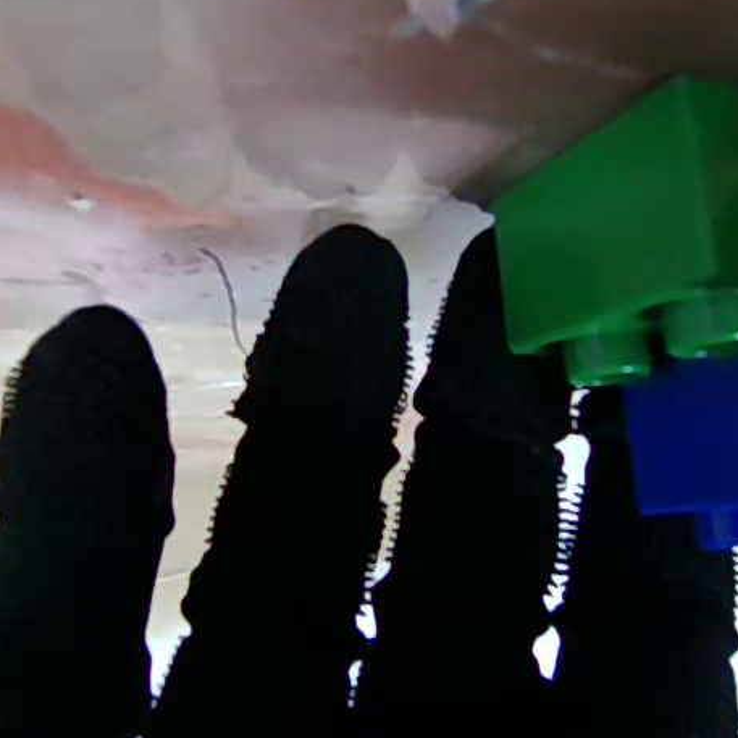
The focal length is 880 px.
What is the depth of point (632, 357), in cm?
8.8
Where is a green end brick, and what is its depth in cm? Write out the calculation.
Position in the image: (662, 230)
Opposite edges: (664, 85), (733, 352)
Apparent size = √((733 − 664)² + (352 − 85)²) = 276 px
Physical size ≈ 2.4 cm
Distance = focal length × physical size / apparent size = 880 × 2.4 / 276 = 7.7 cm
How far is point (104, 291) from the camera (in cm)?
13.1
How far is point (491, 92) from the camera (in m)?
0.081
